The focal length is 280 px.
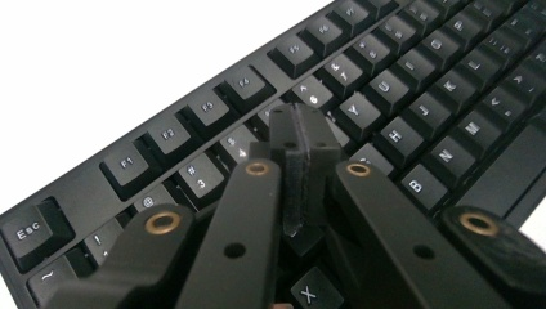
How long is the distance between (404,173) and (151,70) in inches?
5.19

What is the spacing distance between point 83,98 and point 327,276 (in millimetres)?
139

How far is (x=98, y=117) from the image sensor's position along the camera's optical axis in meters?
0.134

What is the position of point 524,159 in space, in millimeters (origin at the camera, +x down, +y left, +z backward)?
(2, -102, -112)

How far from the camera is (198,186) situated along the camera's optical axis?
101 millimetres

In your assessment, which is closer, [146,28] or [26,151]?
[26,151]

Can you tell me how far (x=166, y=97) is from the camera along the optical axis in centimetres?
13.9

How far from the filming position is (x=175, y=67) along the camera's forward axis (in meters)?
0.147

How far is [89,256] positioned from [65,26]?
135 millimetres

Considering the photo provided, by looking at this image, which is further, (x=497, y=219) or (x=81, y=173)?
(x=81, y=173)

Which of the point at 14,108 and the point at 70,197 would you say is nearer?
the point at 70,197

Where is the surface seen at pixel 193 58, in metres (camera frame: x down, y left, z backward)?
(-0.052, 0.043, -0.150)

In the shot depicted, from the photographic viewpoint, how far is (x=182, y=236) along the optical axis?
0.060 metres

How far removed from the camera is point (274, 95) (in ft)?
0.396

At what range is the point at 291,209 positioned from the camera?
86 millimetres

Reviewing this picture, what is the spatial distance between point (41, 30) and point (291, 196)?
0.172 m

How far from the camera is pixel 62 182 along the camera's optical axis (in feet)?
0.343

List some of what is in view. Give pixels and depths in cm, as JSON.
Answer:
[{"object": "keyboard", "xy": [398, 83], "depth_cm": 12.1}]
